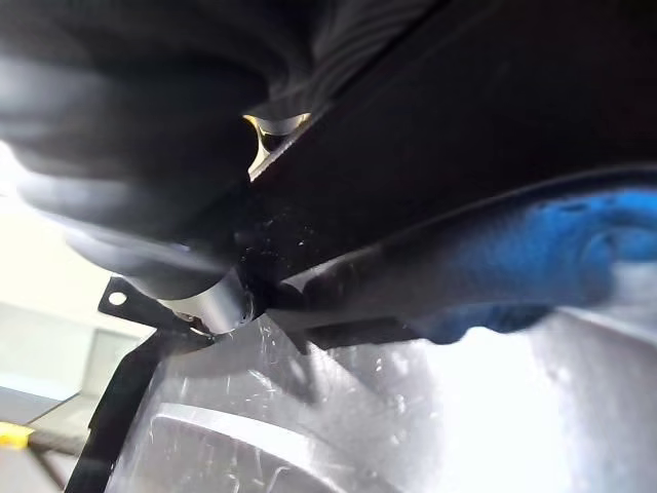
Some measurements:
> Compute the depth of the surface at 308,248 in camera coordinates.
5.3 inches
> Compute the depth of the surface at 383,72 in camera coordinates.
3.1 inches
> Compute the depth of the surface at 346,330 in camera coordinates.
5.1 inches
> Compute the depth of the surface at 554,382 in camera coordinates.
3.1 inches
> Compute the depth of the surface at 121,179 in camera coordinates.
2.6 inches
